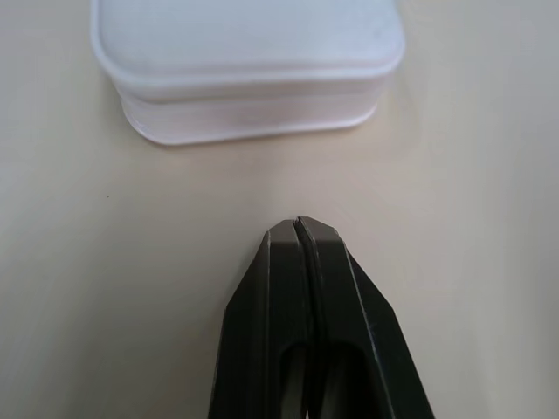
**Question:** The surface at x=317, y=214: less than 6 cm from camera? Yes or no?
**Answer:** No.

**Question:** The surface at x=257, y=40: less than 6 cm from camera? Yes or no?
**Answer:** No.

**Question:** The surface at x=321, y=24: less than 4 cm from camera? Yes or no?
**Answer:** No.

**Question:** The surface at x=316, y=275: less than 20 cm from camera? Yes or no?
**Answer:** Yes.

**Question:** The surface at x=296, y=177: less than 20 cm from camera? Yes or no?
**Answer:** Yes.

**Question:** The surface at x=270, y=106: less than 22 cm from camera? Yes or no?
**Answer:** Yes.

